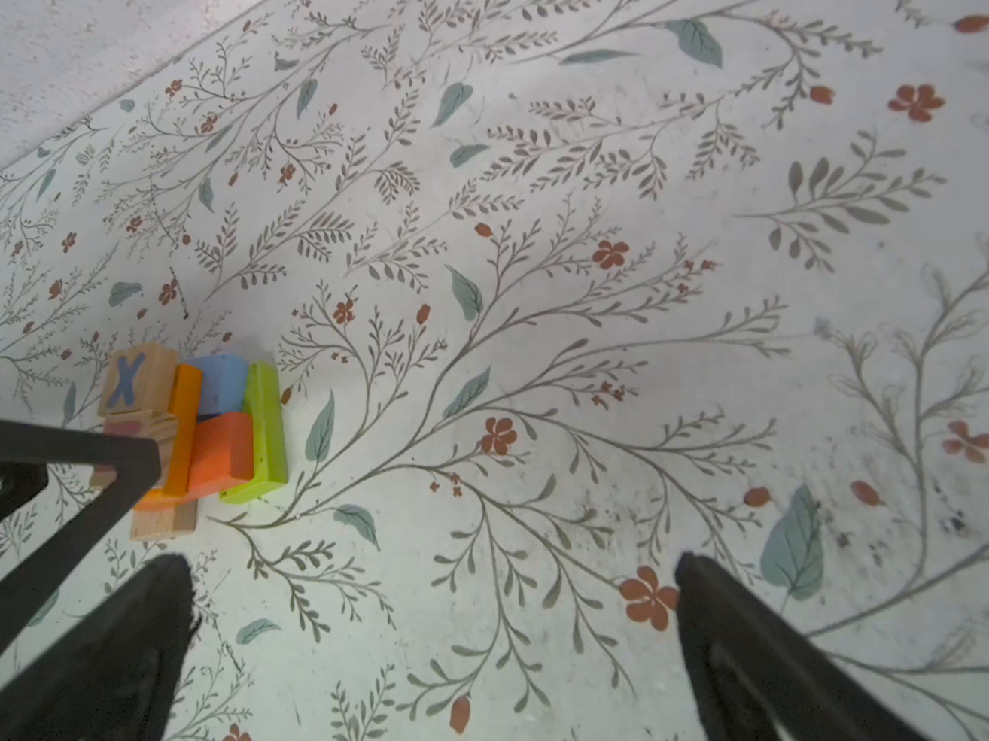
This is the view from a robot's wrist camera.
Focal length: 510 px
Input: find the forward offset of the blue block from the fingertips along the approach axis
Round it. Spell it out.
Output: six inches
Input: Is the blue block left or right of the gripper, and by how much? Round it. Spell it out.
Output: left by four inches
